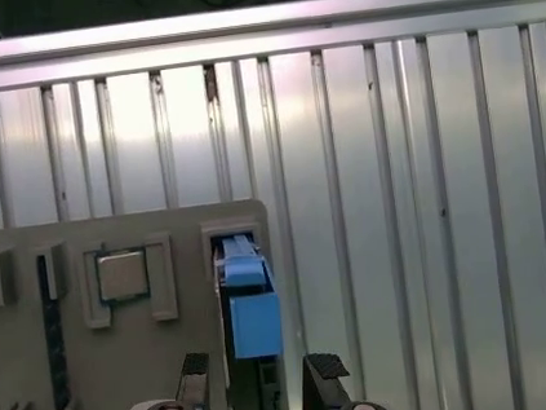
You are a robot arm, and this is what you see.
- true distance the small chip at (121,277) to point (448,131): 10.3 inches
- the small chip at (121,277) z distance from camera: 13.9 inches
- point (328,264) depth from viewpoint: 15.3 inches
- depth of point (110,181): 14.5 inches
